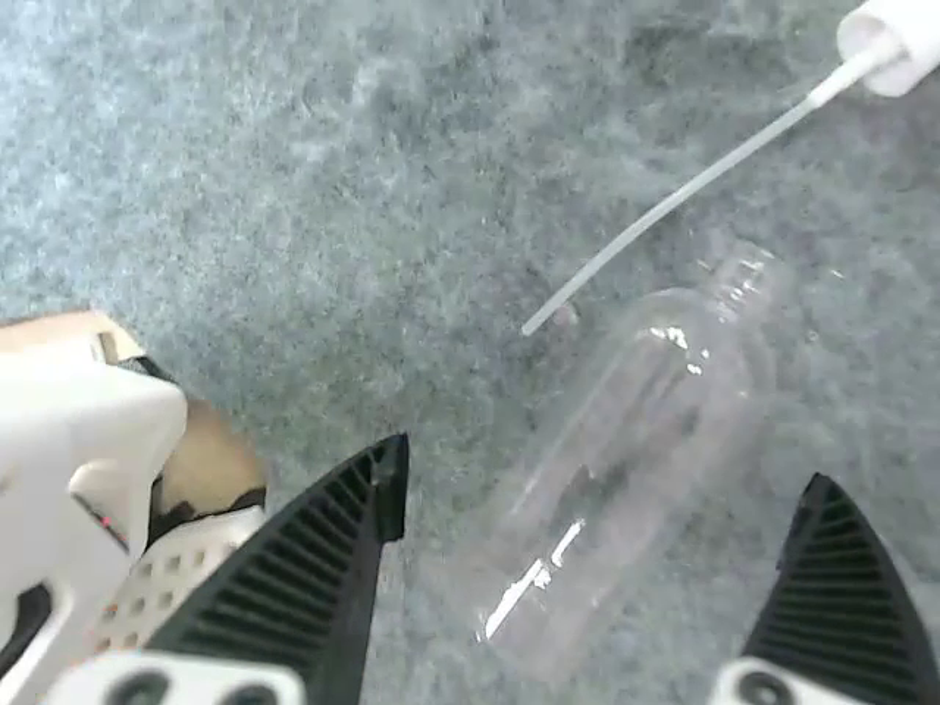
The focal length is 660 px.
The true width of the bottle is 4.6 cm.
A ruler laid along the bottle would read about 13.6 cm.
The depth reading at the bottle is 18.3 cm.
